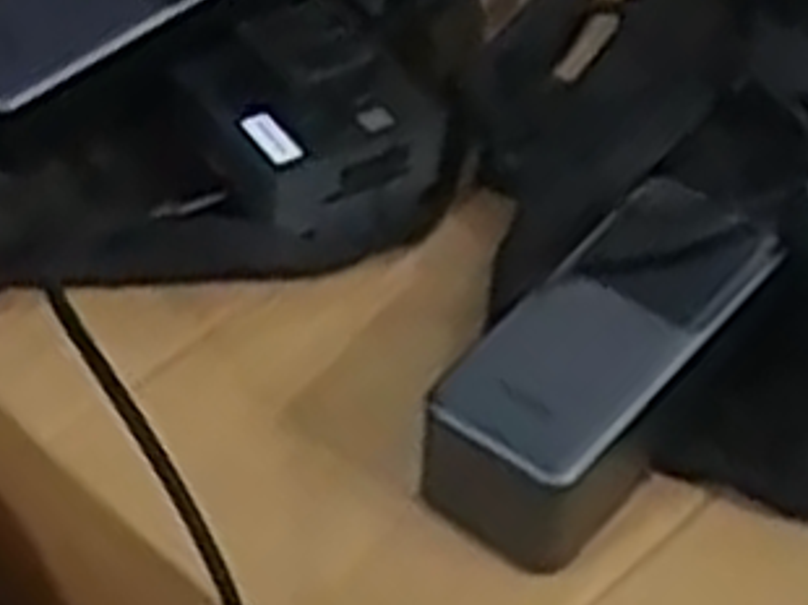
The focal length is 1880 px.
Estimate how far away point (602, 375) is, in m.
0.578
